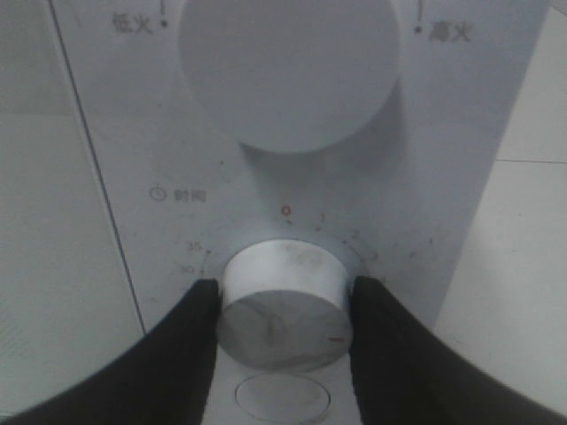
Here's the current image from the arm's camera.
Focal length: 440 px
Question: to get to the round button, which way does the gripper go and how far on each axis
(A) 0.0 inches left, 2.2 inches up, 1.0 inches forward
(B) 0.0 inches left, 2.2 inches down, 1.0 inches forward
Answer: B

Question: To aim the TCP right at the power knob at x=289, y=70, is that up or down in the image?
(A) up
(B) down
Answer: A

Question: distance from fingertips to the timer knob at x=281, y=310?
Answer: 0.4 inches

